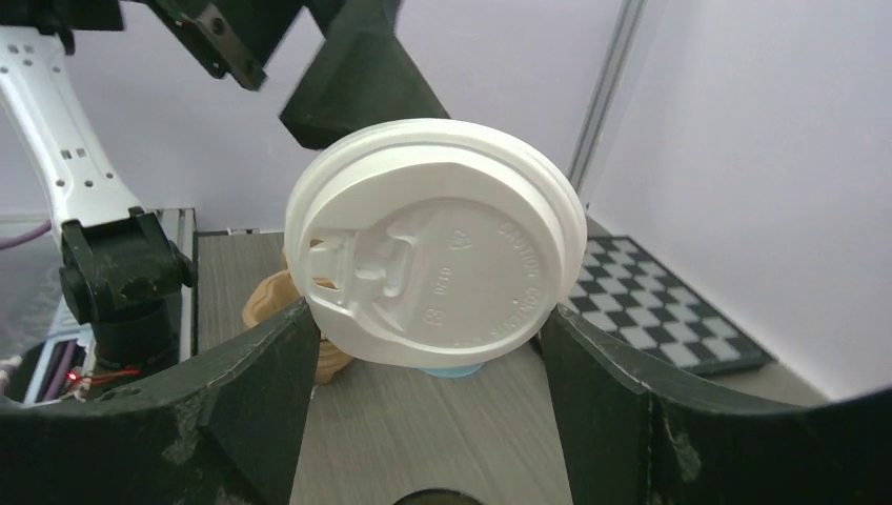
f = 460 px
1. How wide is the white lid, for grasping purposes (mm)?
86
